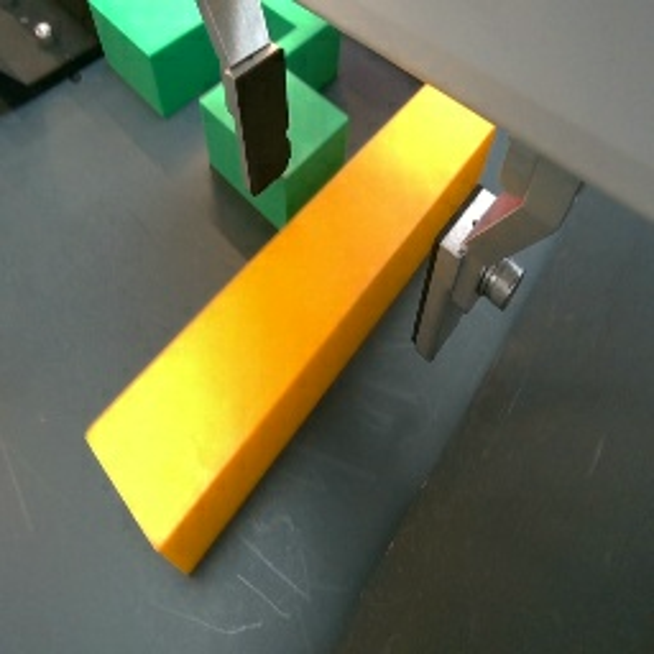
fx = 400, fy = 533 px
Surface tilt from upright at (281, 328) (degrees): 89 deg
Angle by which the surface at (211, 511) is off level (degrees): 89 deg
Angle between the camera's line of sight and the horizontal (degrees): 58 deg
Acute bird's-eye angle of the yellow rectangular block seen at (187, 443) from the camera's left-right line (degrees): 48 deg
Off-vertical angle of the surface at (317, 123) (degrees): 89 deg
